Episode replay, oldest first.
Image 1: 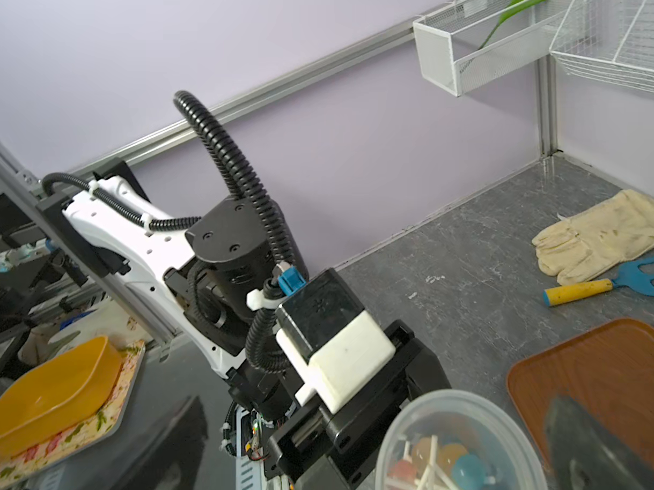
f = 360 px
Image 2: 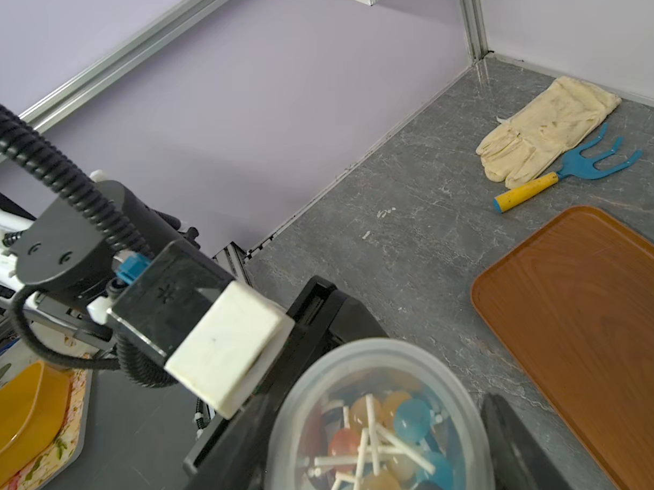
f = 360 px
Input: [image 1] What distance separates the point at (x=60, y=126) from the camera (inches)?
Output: 25.5 inches
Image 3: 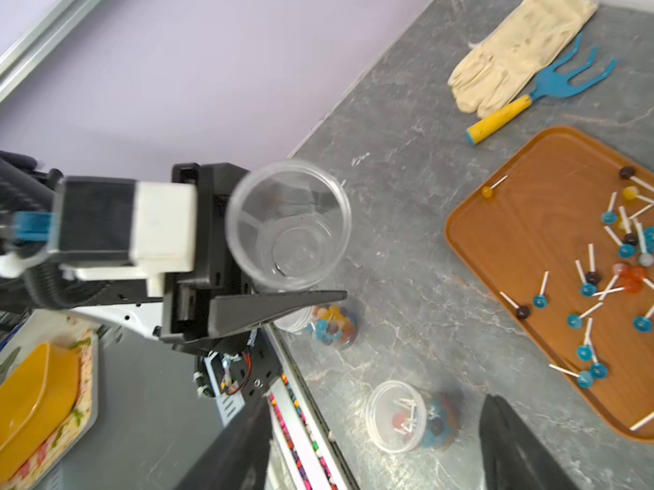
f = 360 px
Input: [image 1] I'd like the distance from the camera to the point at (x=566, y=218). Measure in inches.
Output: 26.1 inches
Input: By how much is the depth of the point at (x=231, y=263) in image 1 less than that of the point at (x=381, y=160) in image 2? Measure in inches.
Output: 20.8 inches
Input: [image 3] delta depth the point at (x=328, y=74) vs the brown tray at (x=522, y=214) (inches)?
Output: 12.3 inches
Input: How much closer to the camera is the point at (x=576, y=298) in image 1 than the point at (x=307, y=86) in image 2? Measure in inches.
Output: 6.3 inches
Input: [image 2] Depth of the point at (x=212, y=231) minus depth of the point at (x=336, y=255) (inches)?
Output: 4.4 inches
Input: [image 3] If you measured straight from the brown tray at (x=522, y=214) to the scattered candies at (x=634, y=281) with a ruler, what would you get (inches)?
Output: 5.5 inches
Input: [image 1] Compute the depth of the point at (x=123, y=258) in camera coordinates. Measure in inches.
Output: 15.0 inches
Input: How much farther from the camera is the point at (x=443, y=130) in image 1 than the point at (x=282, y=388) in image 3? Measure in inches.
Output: 8.5 inches
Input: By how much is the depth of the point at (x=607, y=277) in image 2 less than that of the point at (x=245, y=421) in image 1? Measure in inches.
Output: 9.1 inches
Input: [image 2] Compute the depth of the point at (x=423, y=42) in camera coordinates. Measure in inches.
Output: 29.4 inches
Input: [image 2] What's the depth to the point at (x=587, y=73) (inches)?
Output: 23.4 inches
